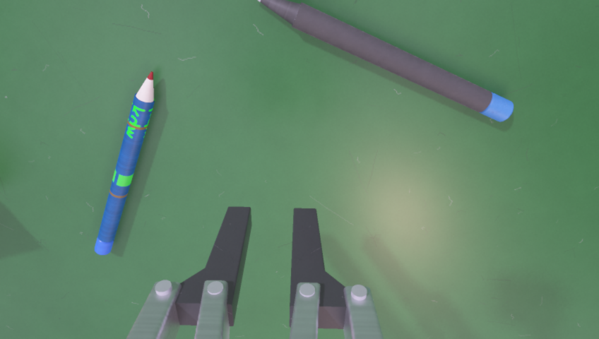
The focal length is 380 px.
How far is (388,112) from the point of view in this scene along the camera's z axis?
18.5 centimetres

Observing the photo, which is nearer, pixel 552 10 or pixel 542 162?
pixel 552 10

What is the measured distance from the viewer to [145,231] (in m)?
0.23

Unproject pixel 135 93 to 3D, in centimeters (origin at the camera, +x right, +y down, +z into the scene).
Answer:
(-7.6, -3.5, 17.8)

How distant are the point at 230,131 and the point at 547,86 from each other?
15.0 centimetres

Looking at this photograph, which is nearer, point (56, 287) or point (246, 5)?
point (246, 5)

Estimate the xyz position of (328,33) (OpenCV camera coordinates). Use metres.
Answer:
(0.012, -0.055, 0.156)

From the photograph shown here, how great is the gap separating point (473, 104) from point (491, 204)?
70 millimetres

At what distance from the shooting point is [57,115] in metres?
0.19

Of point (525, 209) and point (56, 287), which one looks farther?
point (56, 287)

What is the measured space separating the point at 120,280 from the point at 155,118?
125mm

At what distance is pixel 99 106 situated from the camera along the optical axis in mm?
187

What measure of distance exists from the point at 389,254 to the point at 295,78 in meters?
0.12

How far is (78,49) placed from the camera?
0.17 metres

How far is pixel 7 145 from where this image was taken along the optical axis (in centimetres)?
20.0

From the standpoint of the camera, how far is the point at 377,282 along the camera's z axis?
247 millimetres

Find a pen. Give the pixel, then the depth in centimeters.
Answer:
(126, 164), 19.4 centimeters

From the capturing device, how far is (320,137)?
0.633 feet
